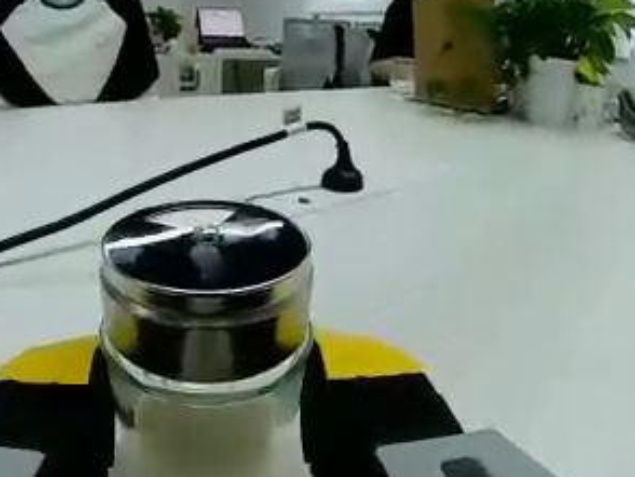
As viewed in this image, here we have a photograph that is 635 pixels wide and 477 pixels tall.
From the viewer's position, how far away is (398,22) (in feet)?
4.217

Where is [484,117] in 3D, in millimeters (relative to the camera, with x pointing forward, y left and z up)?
(822, -333, 213)

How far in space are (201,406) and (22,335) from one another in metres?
0.136

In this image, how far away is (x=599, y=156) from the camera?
0.581 meters

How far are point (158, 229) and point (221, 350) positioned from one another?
0.029m

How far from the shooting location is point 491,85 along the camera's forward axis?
82.0 cm

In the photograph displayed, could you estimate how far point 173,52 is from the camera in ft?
8.010

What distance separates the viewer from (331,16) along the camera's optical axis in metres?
3.565

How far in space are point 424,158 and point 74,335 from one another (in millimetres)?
433

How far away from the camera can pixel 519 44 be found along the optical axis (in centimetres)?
75.0

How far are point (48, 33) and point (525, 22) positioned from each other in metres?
1.010

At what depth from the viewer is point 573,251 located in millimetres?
298

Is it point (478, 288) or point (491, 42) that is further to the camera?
point (491, 42)

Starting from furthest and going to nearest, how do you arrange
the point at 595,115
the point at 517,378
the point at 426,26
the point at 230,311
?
the point at 426,26, the point at 595,115, the point at 517,378, the point at 230,311

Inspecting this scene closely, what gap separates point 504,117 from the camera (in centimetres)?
85.2

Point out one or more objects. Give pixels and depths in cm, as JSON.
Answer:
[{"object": "metal lid", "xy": [206, 244], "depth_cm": 8.9}]

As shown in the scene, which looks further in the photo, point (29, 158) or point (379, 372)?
point (29, 158)

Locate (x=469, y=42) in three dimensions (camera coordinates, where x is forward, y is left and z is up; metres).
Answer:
(0.794, -0.313, 0.356)
